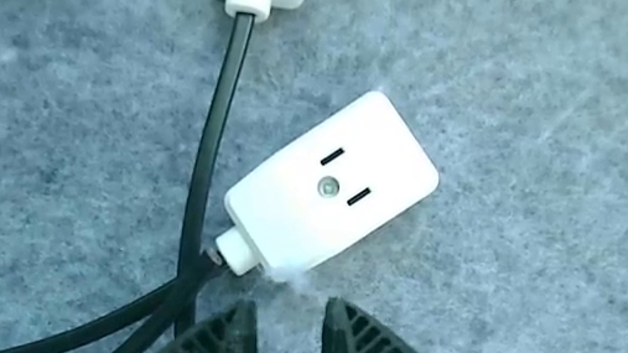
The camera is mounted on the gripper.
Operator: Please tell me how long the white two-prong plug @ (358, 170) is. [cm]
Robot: approximately 5.5 centimetres
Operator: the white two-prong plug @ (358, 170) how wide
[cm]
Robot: approximately 2.8 centimetres
